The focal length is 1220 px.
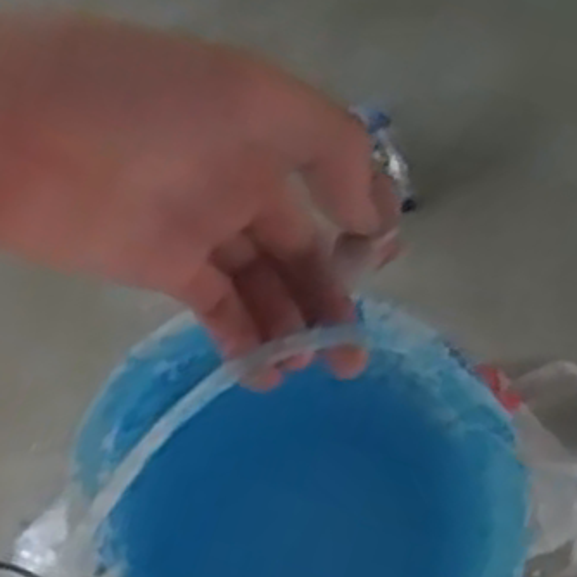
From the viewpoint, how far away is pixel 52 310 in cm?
164.8

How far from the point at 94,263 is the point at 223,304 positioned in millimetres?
64

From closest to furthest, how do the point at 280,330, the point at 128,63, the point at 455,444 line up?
the point at 128,63 < the point at 280,330 < the point at 455,444

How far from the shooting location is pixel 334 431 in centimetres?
59.7

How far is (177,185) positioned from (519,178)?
61.63 inches

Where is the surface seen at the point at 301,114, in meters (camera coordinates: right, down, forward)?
(0.003, -0.044, 0.308)

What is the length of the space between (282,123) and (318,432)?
311 mm

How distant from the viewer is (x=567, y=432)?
1588 mm

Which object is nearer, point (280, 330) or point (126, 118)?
point (126, 118)

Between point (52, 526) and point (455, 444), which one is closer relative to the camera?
point (455, 444)

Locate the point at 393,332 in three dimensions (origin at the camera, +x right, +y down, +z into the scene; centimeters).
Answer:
(4.5, 1.9, 52.5)

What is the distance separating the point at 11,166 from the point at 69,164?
15mm

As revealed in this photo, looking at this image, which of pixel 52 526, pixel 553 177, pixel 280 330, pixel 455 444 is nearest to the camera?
pixel 280 330

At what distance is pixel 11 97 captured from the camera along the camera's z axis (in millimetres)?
312

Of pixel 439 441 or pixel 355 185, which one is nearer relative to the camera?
pixel 355 185

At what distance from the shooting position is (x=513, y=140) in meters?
1.896

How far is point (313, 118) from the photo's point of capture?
30.8cm

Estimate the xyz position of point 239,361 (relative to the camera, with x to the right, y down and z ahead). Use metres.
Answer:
(-0.015, 0.023, 0.389)

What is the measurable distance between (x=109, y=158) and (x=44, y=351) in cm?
135.7

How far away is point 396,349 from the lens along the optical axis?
525 millimetres

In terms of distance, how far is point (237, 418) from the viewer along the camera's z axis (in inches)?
23.76

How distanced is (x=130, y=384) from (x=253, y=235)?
0.141 metres

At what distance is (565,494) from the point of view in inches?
53.80
